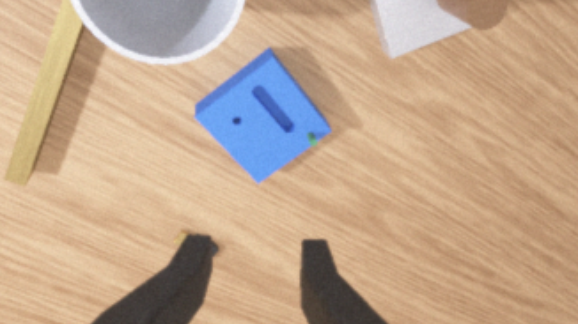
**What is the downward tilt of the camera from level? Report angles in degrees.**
60 degrees

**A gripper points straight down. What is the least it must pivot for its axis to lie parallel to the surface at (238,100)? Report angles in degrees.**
89 degrees

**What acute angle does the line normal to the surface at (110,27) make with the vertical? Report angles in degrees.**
81 degrees

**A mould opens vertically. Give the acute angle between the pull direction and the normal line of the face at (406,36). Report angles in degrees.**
0 degrees

